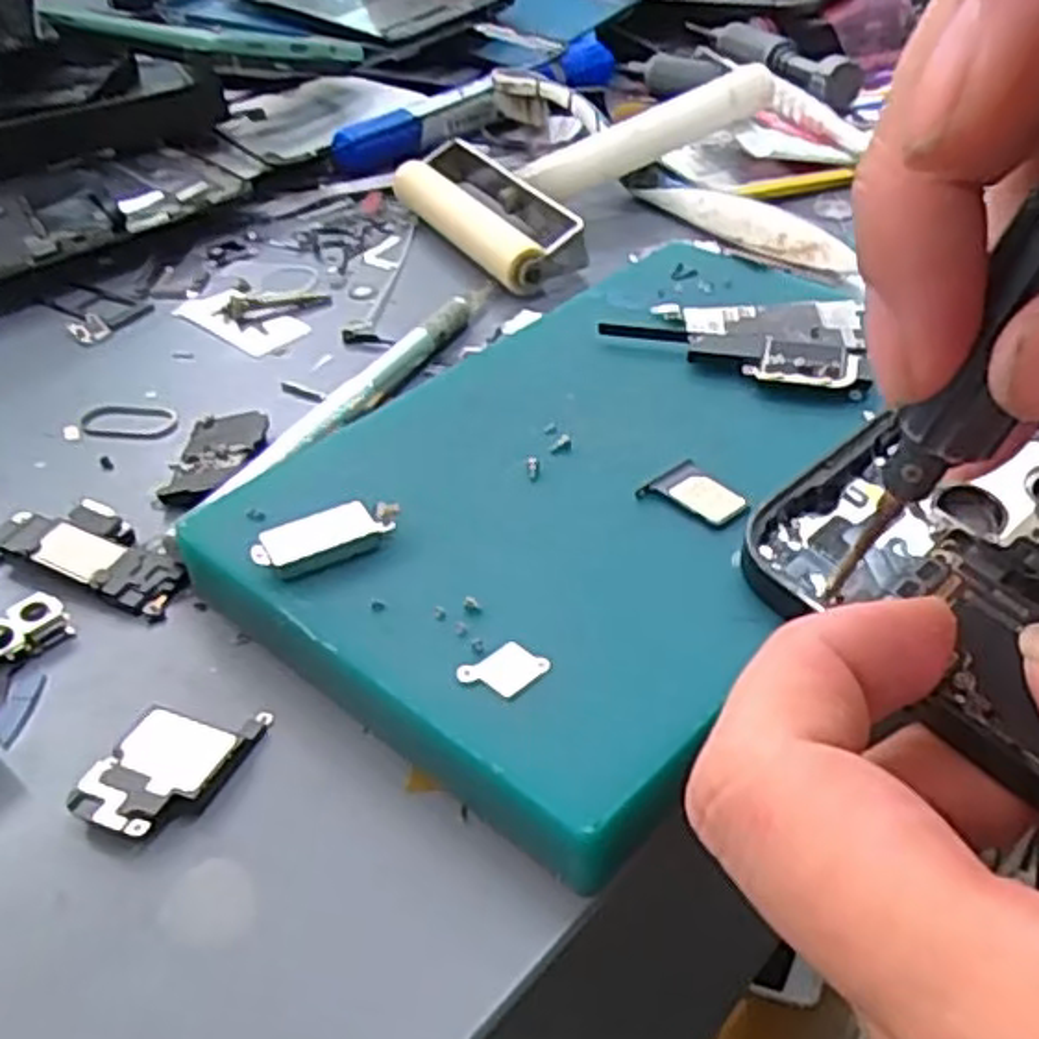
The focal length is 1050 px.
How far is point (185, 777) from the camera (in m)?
0.17
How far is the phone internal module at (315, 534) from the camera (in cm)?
19.5
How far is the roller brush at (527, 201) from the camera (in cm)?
34.5
